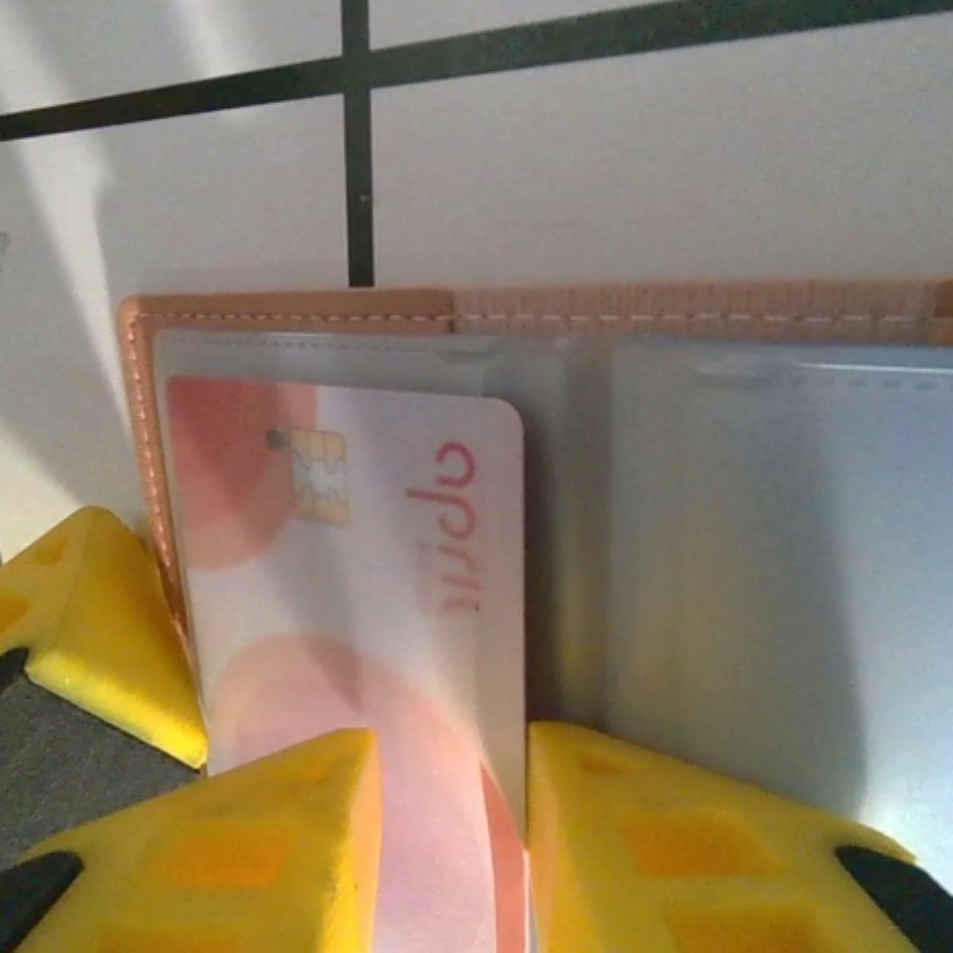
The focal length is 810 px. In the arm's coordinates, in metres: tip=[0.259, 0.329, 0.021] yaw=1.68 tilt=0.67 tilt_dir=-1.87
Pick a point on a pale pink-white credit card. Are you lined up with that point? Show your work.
Pale pink-white credit card: at (371, 564)
Where the gripper would land if lowered straight down: (453, 765)
Offset right in the picture ≈ -0.011 m
Offset up in the picture ≈ 0.022 m
Picture right, in the arm's axes = (cos(yaw), sin(yaw)) = (cos(1.68), sin(1.68)) = (-0.109, 0.994)
Picture up, in the arm's axes = (-sin(yaw), cos(yaw)) = (-0.994, -0.109)
Move = offset right × picture right + offset up × picture up = -0.011 × (-0.109, 0.994) + 0.022 × (-0.994, -0.109) = (-0.021, -0.013) m
Target = tip + move = (0.259, 0.329) + (-0.021, -0.013) = (0.238, 0.316) m
Distance to move = √((-0.021)² + (-0.013)²) = 0.025 m
Lined up (within 0.02 m)? 0.025 ≥ 0.02, so no
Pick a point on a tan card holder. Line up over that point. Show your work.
Tan card holder: at (289, 308)
Where the gripper would land if lowered straight down: (453, 765)
Offset right in the picture ≈ -0.027 m
Offset up in the picture ≈ 0.051 m
Picture right, in the arm's axes = (cos(yaw), sin(yaw)) = (cos(1.68), sin(1.68)) = (-0.109, 0.994)
Picture up, in the arm's axes = (-sin(yaw), cos(yaw)) = (-0.994, -0.109)
Move = offset right × picture right + offset up × picture up = -0.027 × (-0.109, 0.994) + 0.051 × (-0.994, -0.109) = (-0.048, -0.032) m
Target = tip + move = (0.259, 0.329) + (-0.048, -0.032) = (0.211, 0.297) m
Distance to move = √((-0.048)² + (-0.032)²) = 0.058 m
Already lined up (within 0.02 m)? 0.058 ≥ 0.02, so no
